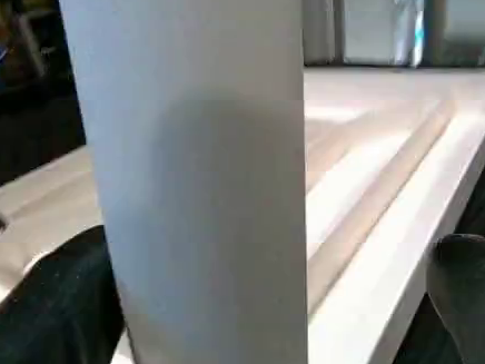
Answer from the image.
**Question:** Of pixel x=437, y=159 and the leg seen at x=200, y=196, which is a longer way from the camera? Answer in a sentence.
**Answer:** In this photo, of pixel x=437, y=159 and the leg seen at x=200, y=196, the more distant one is pixel x=437, y=159.

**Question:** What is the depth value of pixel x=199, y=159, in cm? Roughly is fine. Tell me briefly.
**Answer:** The distance between the lens and pixel x=199, y=159 is 7 centimeters.

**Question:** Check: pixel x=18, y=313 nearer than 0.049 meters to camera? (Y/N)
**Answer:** N

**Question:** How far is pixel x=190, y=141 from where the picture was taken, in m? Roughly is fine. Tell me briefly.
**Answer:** In camera coordinates, pixel x=190, y=141 has a depth of 0.07 meters.

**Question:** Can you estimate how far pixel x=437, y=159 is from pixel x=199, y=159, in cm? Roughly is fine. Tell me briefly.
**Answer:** The straight-line distance between pixel x=199, y=159 and pixel x=437, y=159 is 31 centimeters.

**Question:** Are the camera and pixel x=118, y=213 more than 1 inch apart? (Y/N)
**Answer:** Y

